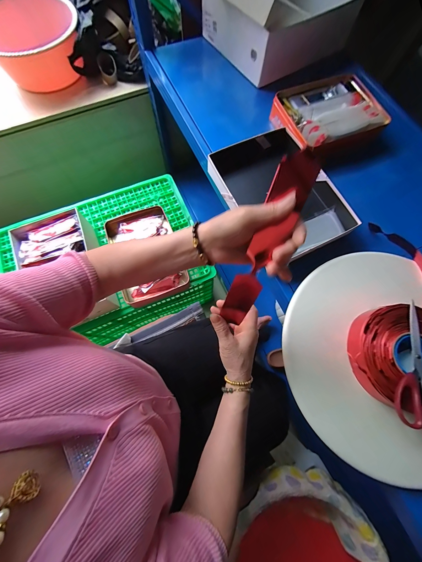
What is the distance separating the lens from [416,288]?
1.465 ft

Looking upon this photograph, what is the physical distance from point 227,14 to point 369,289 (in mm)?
807

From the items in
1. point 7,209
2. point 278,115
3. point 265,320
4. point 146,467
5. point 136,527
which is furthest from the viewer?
point 7,209

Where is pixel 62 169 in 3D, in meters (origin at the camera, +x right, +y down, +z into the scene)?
(-0.780, -0.588, 1.150)

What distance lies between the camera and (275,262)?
24.2cm

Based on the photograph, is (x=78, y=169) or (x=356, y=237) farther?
(x=78, y=169)

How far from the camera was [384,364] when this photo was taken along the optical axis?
0.373 m

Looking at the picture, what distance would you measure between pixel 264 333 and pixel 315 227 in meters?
0.562

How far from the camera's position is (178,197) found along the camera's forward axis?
82.4 cm

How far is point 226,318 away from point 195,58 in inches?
35.75

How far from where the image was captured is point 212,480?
0.975 feet

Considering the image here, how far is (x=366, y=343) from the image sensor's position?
38.0cm

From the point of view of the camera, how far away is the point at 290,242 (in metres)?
0.242

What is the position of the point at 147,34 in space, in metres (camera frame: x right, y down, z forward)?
(-0.199, -0.771, 0.685)

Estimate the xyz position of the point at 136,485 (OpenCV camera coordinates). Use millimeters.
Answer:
(-72, 196, 210)

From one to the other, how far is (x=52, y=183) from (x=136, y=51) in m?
0.780

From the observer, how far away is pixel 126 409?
0.805ft

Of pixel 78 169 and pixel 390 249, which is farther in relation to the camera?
pixel 78 169

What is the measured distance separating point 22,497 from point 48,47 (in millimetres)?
1139

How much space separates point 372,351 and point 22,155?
4.513ft

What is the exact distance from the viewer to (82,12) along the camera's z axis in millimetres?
737

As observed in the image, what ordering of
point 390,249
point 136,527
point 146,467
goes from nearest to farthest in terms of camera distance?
point 136,527 < point 146,467 < point 390,249

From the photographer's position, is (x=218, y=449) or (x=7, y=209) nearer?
(x=218, y=449)
